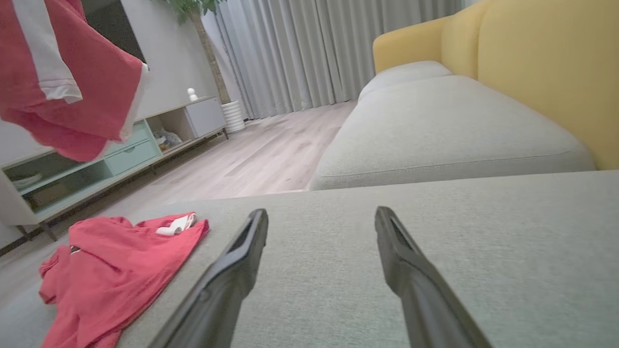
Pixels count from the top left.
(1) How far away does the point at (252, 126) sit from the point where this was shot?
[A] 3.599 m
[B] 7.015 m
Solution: [A] 3.599 m
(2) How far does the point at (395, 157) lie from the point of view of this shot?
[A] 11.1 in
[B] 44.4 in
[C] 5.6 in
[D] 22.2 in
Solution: [D] 22.2 in
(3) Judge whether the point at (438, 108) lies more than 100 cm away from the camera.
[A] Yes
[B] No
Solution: [B] No
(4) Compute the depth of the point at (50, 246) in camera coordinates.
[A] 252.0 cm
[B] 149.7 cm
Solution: [B] 149.7 cm
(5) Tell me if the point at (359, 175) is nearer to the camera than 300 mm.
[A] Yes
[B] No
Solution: [B] No
